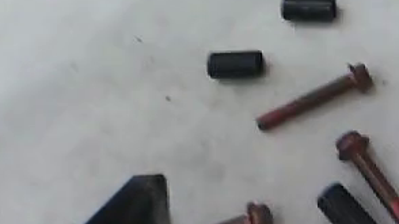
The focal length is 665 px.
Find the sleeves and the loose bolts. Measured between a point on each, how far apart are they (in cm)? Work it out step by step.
Sleeves: at (308, 7), depth ≈ 42.5 cm
Loose bolts: at (316, 97), depth ≈ 40.1 cm
Difference in the image plane ≈ 5.5 cm
Depth difference = 42.5 − 40.1 = 2.4 cm
Total distance = √(difference in the image plane² + depth difference²) = √(5.5² + 2.4²) = 6.0 cm
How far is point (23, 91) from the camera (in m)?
0.47
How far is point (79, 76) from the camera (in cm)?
46.9
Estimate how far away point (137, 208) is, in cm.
10.6
